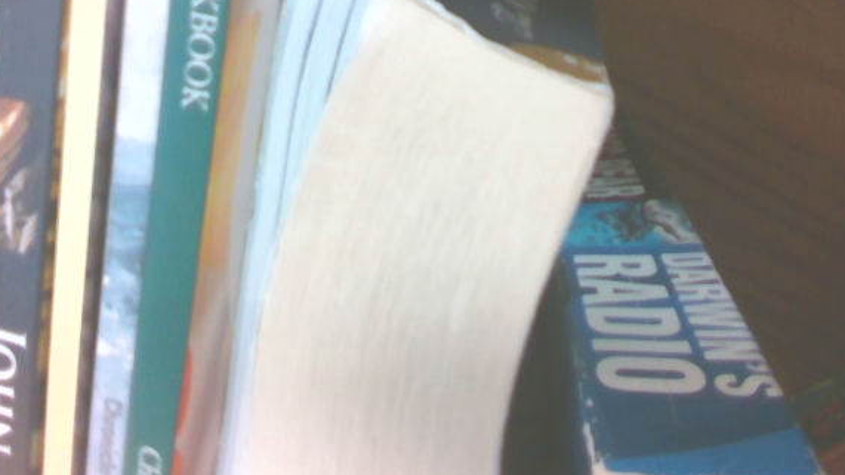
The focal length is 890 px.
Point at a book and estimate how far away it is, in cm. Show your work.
Location: (446, 166)
Edge pixels: (286, 203), (560, 240)
Size in the image = √((560 − 286)² + (240 − 203)²) = 276 px
Real size ≈ 3.6 cm
Depth = focal length × real size / size in the image = 890 × 3.6 / 276 = 11.6 cm
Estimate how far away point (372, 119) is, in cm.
11.7
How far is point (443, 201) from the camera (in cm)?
11.6
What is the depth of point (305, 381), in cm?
12.4
